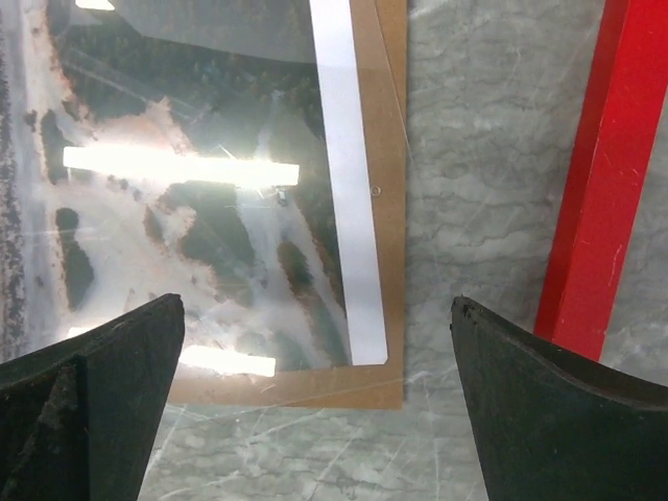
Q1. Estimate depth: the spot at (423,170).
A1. It's 191mm away.

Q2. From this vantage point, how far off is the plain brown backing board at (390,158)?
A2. 189mm.

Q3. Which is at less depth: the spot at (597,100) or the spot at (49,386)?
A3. Should be the spot at (49,386).

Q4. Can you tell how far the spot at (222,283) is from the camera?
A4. Roughly 202mm from the viewpoint.

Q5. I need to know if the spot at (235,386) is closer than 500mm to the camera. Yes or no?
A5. Yes

